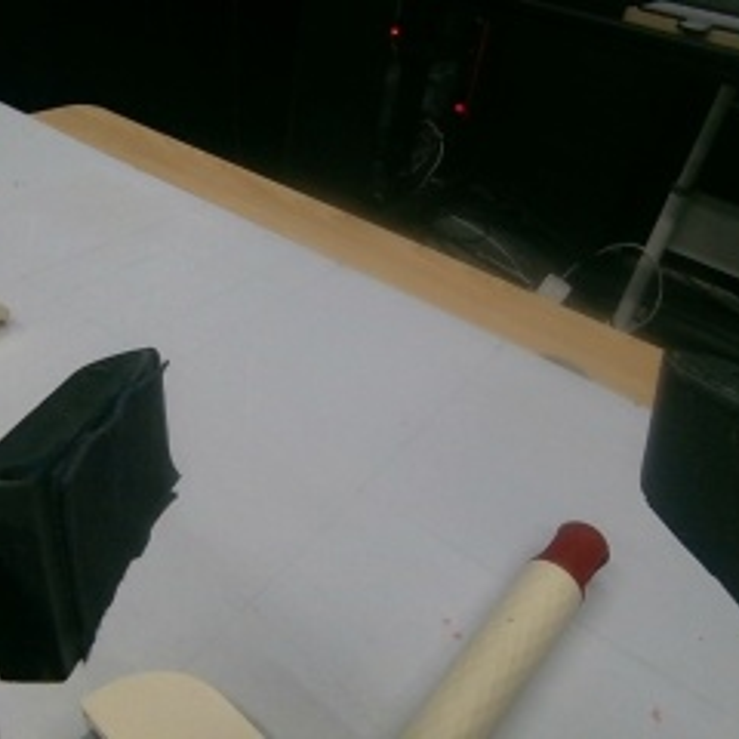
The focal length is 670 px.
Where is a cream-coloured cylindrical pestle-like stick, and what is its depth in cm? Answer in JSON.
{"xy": [506, 651], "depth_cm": 21.7}
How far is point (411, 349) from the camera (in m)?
0.375
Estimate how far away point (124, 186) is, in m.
0.491
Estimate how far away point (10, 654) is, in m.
0.070
